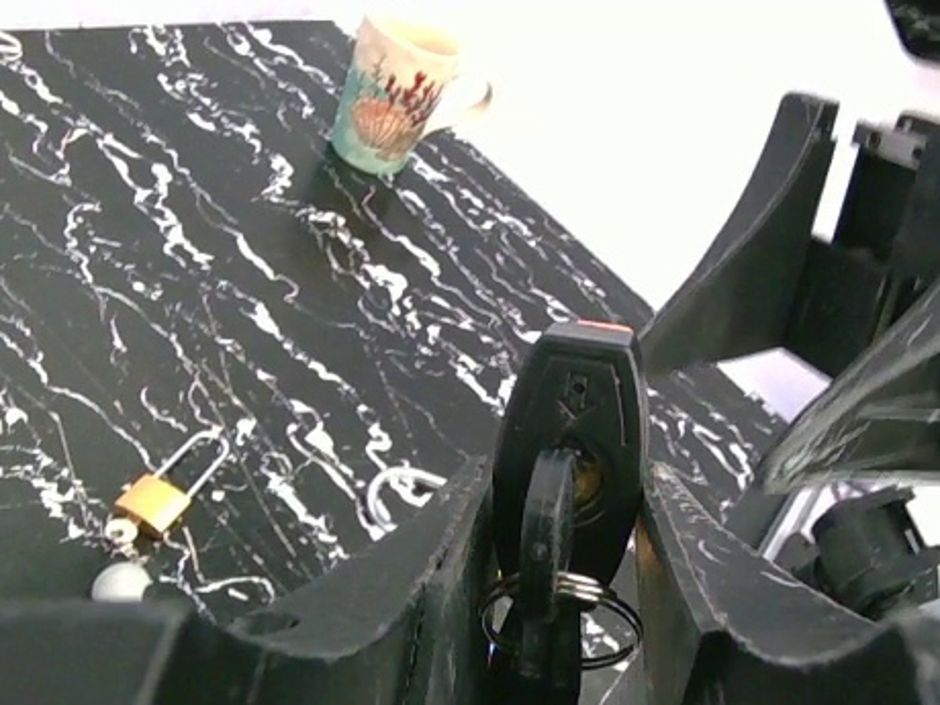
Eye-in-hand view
Prompt: Do you know how wide the brass padlock is?
Response: 1.1 inches.

Prompt: Say which is nearer to the lens: the brass padlock or the cream mug.
Response: The brass padlock.

Prompt: What distance separates the cream mug @ [401, 86] from the brass padlock @ [152, 505]?
Response: 16.7 inches.

